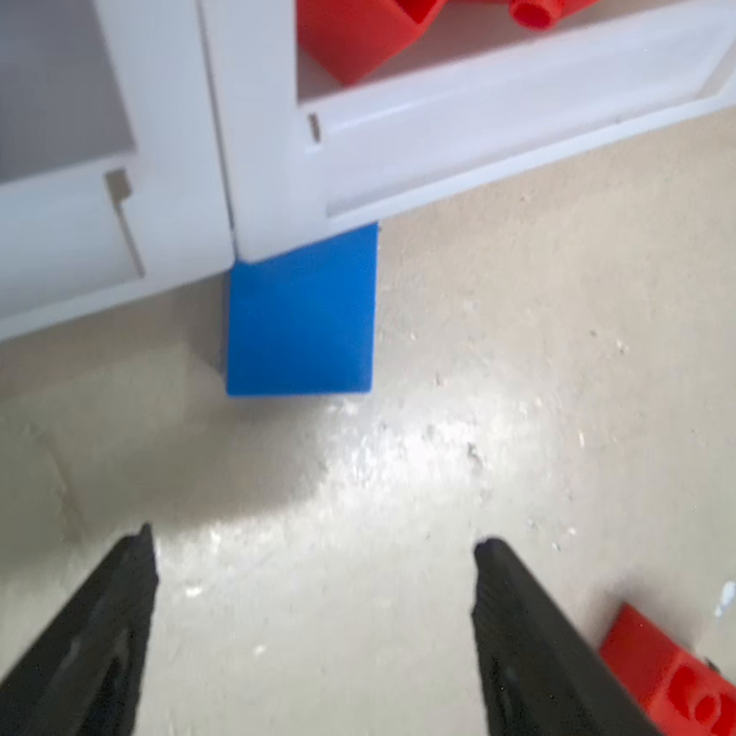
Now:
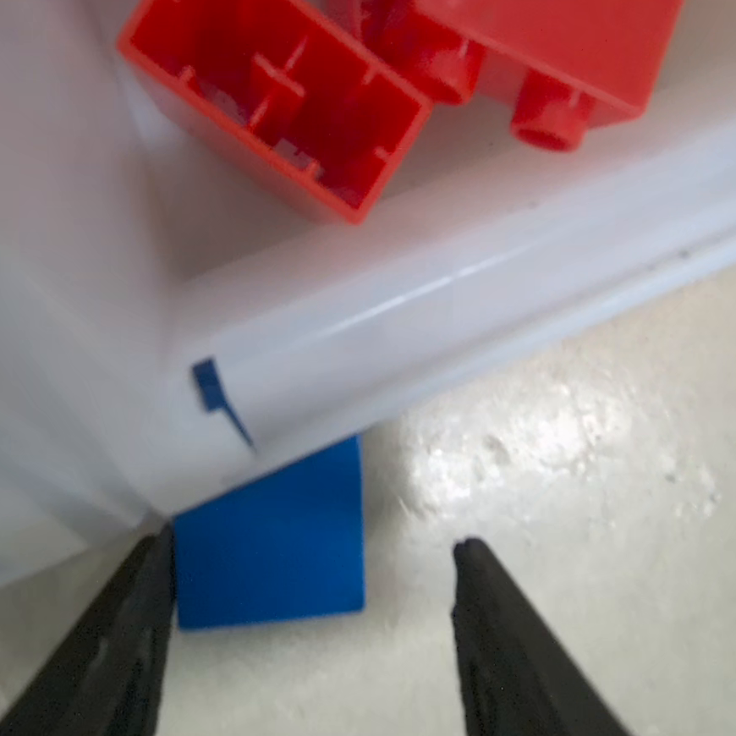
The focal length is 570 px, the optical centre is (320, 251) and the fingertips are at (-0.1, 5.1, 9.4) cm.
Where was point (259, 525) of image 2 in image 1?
[297, 299]
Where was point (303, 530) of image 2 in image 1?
[329, 310]
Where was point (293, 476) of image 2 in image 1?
[329, 256]
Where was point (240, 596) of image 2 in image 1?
[277, 366]
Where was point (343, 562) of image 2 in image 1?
[357, 346]
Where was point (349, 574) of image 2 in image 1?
[361, 358]
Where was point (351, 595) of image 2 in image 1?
[361, 378]
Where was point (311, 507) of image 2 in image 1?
[337, 289]
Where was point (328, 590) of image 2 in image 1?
[345, 371]
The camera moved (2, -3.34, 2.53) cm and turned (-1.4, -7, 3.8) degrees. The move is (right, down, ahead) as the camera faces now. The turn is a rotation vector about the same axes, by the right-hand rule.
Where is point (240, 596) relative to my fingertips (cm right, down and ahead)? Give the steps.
Same point in image 1: (277, 366)
Lens distortion: small
Without the rotation = (277, 366) rotated by (1.4, 7, -3.8) degrees = (354, 352)
Parallax in y = 352 - 596 = -244 px
Pixels from centre = 352 - 251 = 101 px
Depth = (focal length * move down - pixels from centre * move ahead) / parallax = (570 * (-3.34) - 101 * 2.53) / (-244) = (-1903.8 - 255.53) / (-244) = -2159.33 / (-244) = 8.8 cm
Right of the camera ≈ -1.2 cm
Down from the camera ≈ 5.0 cm
Offset = (right, down, depth) - fingertips = (-1.2, 5.0, 8.8) - (-0.1, 5.1, 9.4) = (-1.1, -0.1, -0.6) cm
Would the fingertips close on that exact spot? yes
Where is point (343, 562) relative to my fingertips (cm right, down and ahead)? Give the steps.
Same point in image 1: (357, 346)
Lens distortion: small
Without the rotation = (357, 346) rotated by (1.4, 7, -3.8) degrees = (433, 328)
Parallax in y = 328 - 562 = -234 px
Pixels from centre = 328 - 251 = 77 px
Depth = (focal length * move down - pixels from centre * move ahead) / parallax = (570 * (-3.34) - 77 * 2.53) / (-234) = (-1903.8 - 194.81) / (-234) = -2098.61 / (-234) = 9.0 cm
Right of the camera ≈ 0.4 cm
Down from the camera ≈ 4.6 cm
Offset = (right, down, depth) - fingertips = (0.4, 4.6, 9.0) - (-0.1, 5.1, 9.4) = (0.5, -0.5, -0.4) cm
Would the fingertips close on that exact spot? yes
